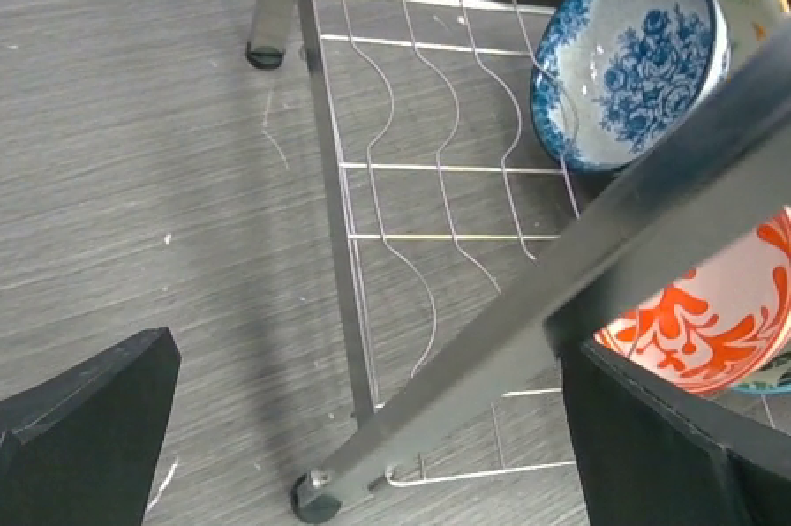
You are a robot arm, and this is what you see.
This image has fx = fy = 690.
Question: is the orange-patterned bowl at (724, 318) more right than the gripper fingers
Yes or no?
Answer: Yes.

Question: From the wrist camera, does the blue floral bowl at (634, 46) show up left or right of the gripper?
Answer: Right.

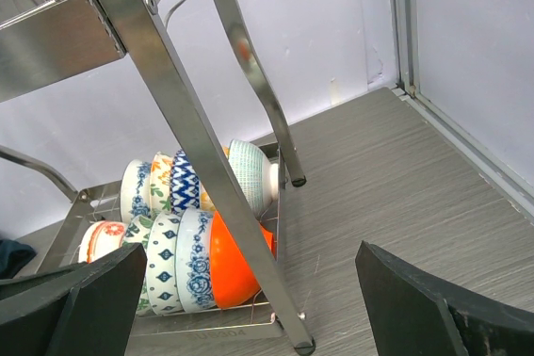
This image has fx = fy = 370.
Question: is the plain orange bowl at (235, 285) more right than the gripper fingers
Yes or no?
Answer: No.

